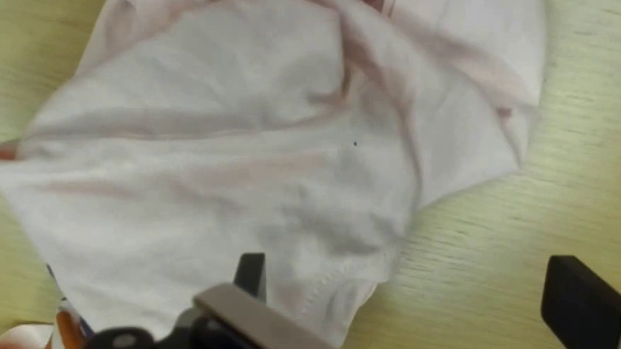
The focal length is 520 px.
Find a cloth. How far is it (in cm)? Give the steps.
Location: (221, 189)
Opposite edges: (6, 142), (527, 142)
Apparent span = 527 - 6 = 521 px
Real span ~ 21.5 cm
Distance = focal length * real span / apparent span = 520 * 21.5 / 521 = 21.5 cm
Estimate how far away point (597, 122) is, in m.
0.217
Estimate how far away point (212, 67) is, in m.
0.186
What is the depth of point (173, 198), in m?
0.197
